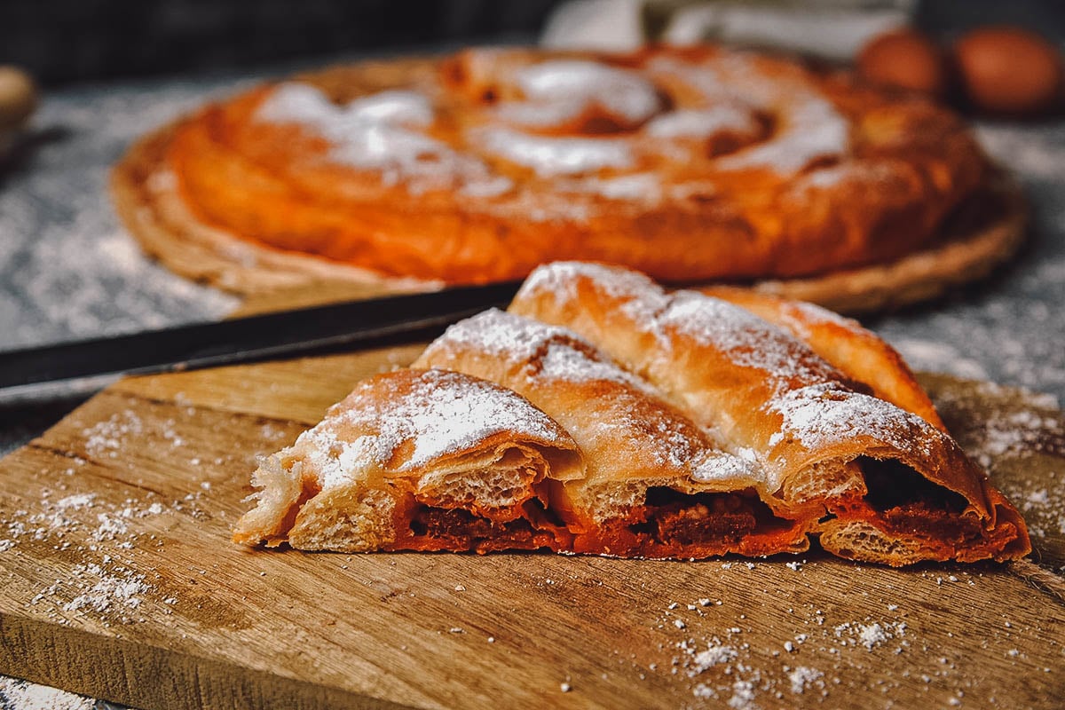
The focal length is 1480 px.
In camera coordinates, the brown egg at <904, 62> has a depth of 706 millimetres.
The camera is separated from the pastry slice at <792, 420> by 352 millimetres.
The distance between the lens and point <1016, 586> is 341 millimetres.
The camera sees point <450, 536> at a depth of 348 millimetres.
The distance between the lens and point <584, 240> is 475 millimetres.
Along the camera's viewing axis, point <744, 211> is 491 millimetres out.
